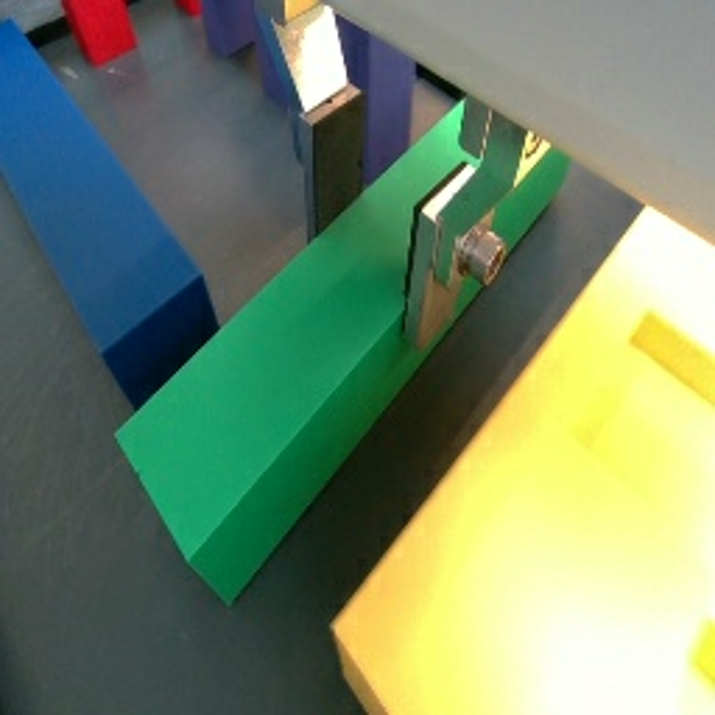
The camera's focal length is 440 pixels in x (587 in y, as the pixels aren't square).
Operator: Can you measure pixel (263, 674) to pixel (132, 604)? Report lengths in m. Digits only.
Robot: 0.05
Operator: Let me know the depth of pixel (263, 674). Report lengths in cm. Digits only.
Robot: 13
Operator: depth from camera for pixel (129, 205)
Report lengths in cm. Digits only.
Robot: 16
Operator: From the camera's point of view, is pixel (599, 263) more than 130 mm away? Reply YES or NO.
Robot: YES
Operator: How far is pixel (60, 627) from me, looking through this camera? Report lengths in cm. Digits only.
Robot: 13
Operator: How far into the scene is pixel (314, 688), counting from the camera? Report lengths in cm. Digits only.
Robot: 12
